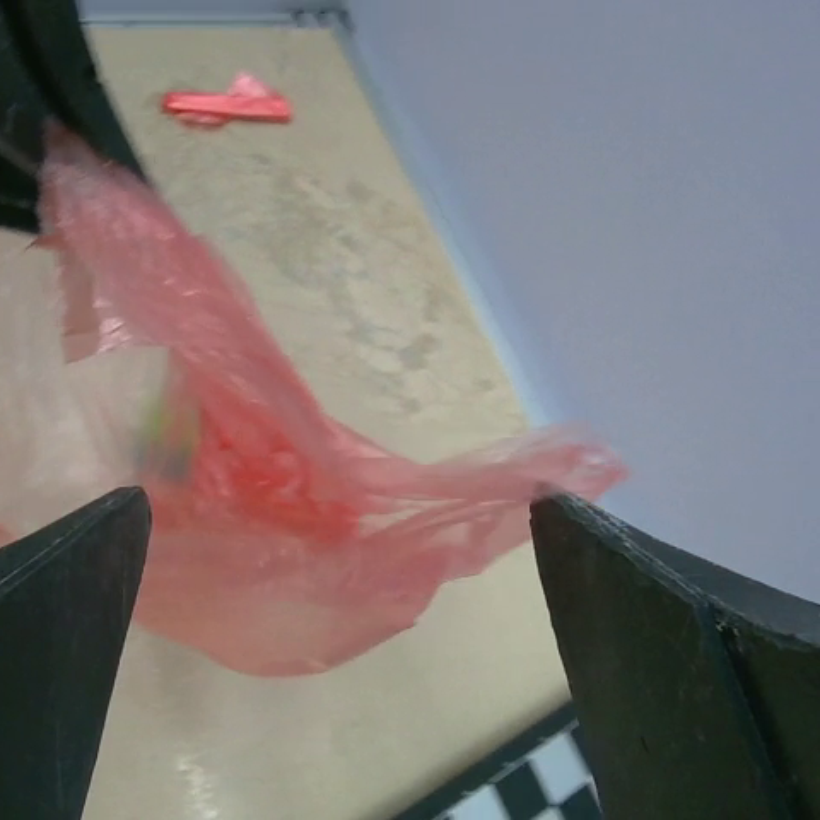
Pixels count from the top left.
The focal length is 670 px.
1. left or right of the jaws: the checkerboard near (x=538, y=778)
(a) left
(b) right
b
2. How far does the hand have to reach forward to get level with the checkerboard?
(a) 2.5 centimeters
(b) 4.9 centimeters
a
